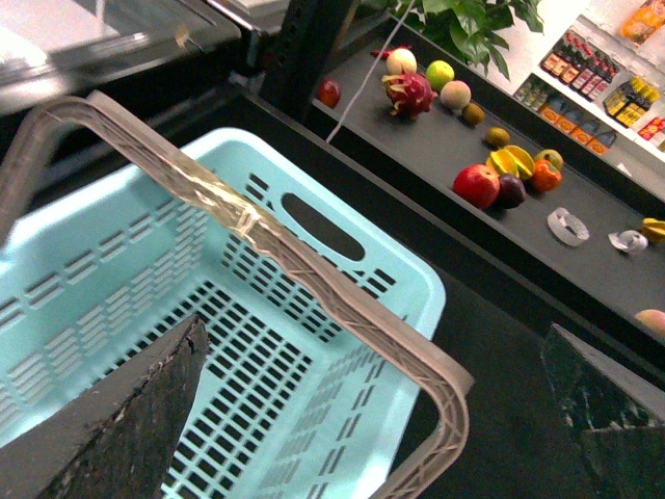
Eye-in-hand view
Give the depth of the point at (363, 281) relative to the camera. Measure in centimeters.
46.2
How much farther from the viewer is the point at (498, 234) than the point at (200, 268) in centimeters?
27.1
Tell me the distance from the viewpoint to the point at (56, 370). Measure in centimeters.
35.8
Give me the depth of the point at (125, 177). Measure in centimeters.
31.6
How far does the point at (320, 164) lie from the point of view of this shot in centimeters?
71.6
What's the z-distance of the point at (433, 68) from the camera in centimeters?
122.0
What's the straight distance from the point at (433, 68) over to the point at (320, 164) in centimeters?
71.8
